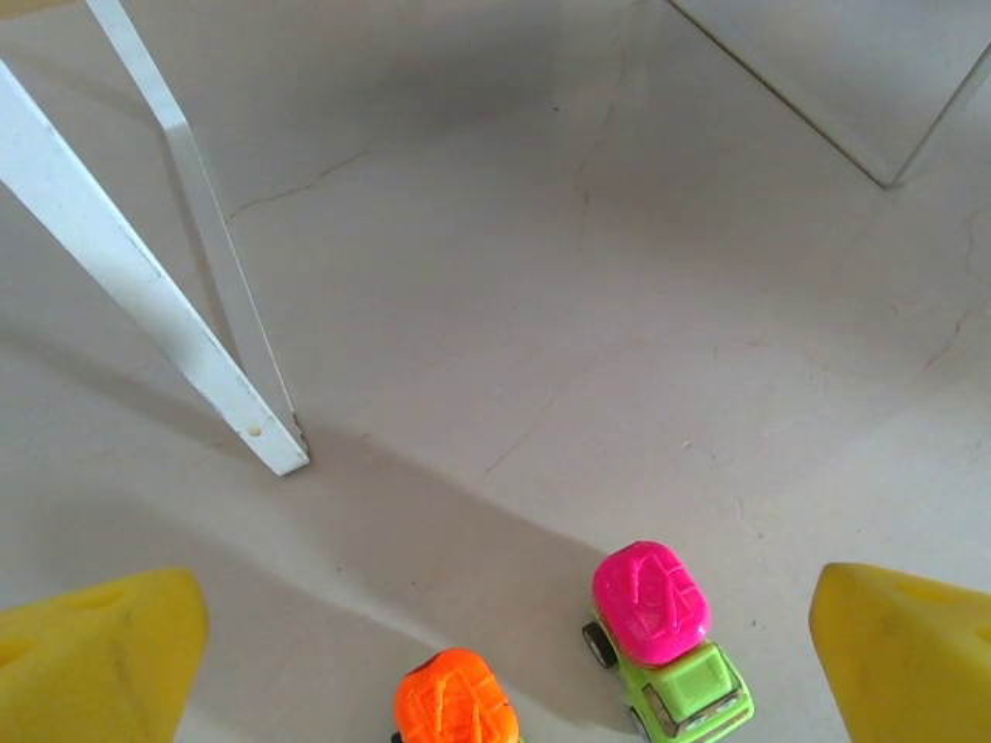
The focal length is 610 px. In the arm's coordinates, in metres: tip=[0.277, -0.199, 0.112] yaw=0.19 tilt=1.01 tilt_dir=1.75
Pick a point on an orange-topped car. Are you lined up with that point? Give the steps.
Orange-topped car: at (452, 705)
Where the gripper would land if it went straight down: (506, 670)
Offset right in the image ~ -0.013 m
Offset up in the image ~ -0.011 m
Image right, in the arm's axes = (cos(yaw), sin(yaw)) = (cos(0.19), sin(0.19)) = (0.982, 0.189)
Image up, in the arm's axes = (-sin(yaw), cos(yaw)) = (-0.189, 0.982)
Move = offset right * image right + offset up * image up = -0.013 * (0.982, 0.189) + (-0.011) * (-0.189, 0.982) = (-0.011, -0.013) m
Target = tip + move = (0.277, -0.199) + (-0.011, -0.013) = (0.266, -0.212) m
Distance to move = sqrt((-0.011)**2 + (-0.013)**2) = 0.017 m
Lined up (within 0.02 m)? 0.017 < 0.02, so yes
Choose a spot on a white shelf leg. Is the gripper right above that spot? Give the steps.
White shelf leg: at (140, 294)
Where the gripper would land if it went straight down: (506, 670)
Offset right in the image ~ -0.075 m
Offset up in the image ~ 0.059 m
Image right, in the arm's axes = (cos(yaw), sin(yaw)) = (cos(0.19), sin(0.19)) = (0.982, 0.189)
Image up, in the arm's axes = (-sin(yaw), cos(yaw)) = (-0.189, 0.982)
Move = offset right * image right + offset up * image up = -0.075 * (0.982, 0.189) + 0.059 * (-0.189, 0.982) = (-0.085, 0.044) m
Target = tip + move = (0.277, -0.199) + (-0.085, 0.044) = (0.192, -0.155) m
Distance to move = sqrt((-0.085)**2 + 0.044**2) = 0.096 m
Lined up (within 0.02 m)? 0.096 >= 0.02, so no
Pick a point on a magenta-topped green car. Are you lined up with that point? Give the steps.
Magenta-topped green car: at (657, 612)
Where the gripper would land if it went straight down: (506, 670)
Offset right in the image ~ 0.037 m
Offset up in the image ~ 0.009 m
Image right, in the arm's axes = (cos(yaw), sin(yaw)) = (cos(0.19), sin(0.19)) = (0.982, 0.189)
Image up, in the arm's axes = (-sin(yaw), cos(yaw)) = (-0.189, 0.982)
Move = offset right * image right + offset up * image up = 0.037 * (0.982, 0.189) + 0.009 * (-0.189, 0.982) = (0.035, 0.016) m
Target = tip + move = (0.277, -0.199) + (0.035, 0.016) = (0.312, -0.183) m
Distance to move = sqrt(0.035**2 + 0.016**2) = 0.038 m
Lined up (within 0.02 m)? 0.038 >= 0.02, so no
